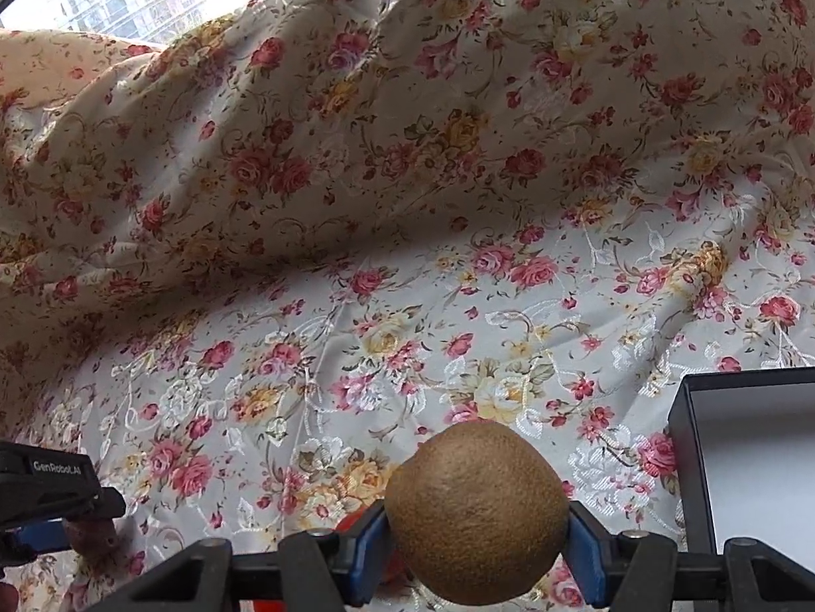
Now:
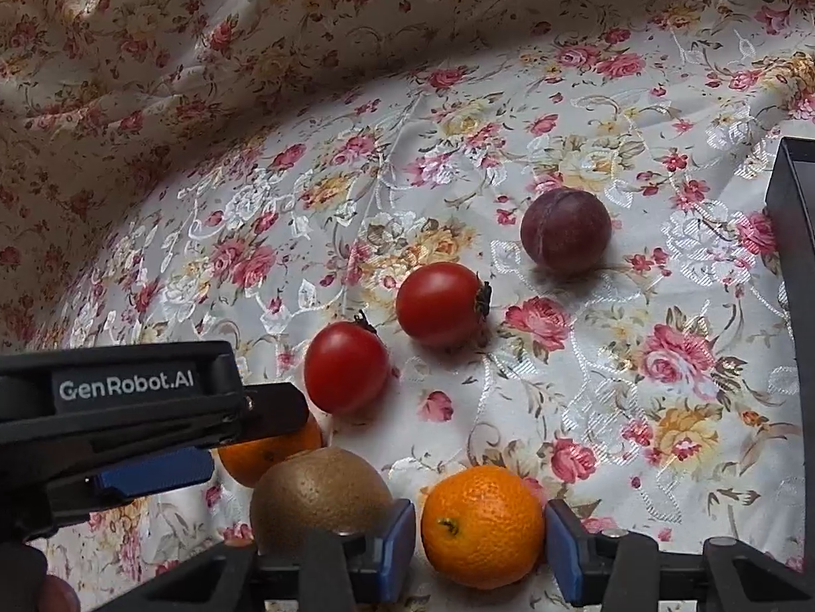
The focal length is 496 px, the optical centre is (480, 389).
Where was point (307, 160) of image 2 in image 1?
[236, 362]
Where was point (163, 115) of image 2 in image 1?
[97, 287]
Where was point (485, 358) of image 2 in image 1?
[414, 592]
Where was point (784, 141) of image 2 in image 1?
[683, 375]
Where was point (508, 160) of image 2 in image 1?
[427, 386]
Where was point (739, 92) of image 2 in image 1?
[646, 298]
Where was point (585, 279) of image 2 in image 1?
hidden
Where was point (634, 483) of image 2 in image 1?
out of view
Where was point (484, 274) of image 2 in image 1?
hidden
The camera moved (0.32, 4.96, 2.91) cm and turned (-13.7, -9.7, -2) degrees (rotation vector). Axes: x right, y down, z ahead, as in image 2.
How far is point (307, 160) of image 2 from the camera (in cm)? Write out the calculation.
Same point in image 1: (236, 362)
Lens distortion: too large to triangulate
Depth ~ 27.2 cm
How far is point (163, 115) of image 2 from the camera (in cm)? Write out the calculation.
Same point in image 1: (97, 287)
Lens distortion: too large to triangulate
Depth ~ 27.4 cm
